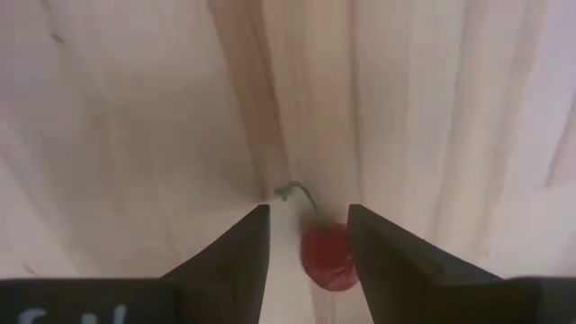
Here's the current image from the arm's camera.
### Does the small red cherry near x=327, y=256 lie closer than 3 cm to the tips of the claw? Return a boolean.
True

